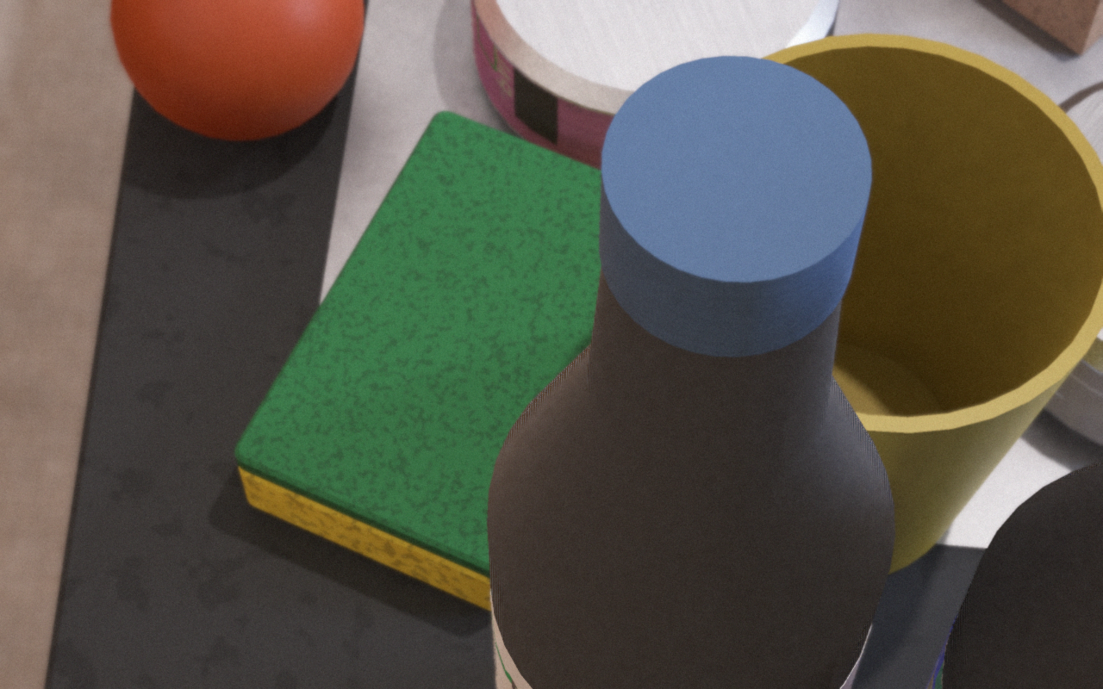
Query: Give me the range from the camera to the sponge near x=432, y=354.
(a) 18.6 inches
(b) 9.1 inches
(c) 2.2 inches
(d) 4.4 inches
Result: a
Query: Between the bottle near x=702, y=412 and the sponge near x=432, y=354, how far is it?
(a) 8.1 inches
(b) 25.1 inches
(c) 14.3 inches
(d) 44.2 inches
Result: a
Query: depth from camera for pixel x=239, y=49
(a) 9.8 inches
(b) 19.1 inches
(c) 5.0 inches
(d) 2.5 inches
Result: b
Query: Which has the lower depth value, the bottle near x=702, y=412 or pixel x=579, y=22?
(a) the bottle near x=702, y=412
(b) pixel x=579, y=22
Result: a
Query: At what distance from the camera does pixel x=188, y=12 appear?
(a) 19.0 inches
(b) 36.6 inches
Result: a
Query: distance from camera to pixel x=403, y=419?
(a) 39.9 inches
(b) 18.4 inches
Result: b
